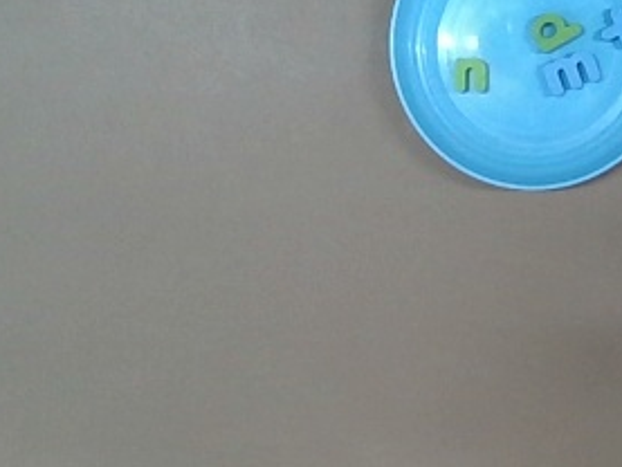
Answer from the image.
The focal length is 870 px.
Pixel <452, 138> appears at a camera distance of 23.8 inches.
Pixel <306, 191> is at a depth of 25.5 inches.
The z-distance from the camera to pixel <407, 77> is 23.7 inches.
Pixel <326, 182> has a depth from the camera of 25.3 inches.
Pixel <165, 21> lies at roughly 25.6 inches from the camera.
